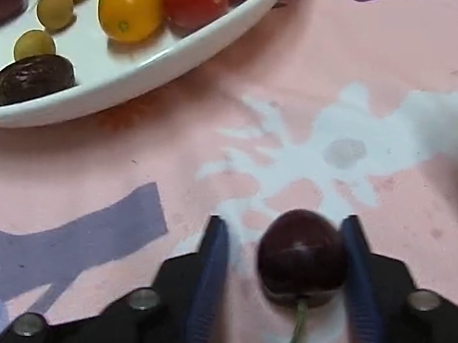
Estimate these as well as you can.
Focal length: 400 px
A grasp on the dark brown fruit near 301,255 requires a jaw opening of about 0.025 m.
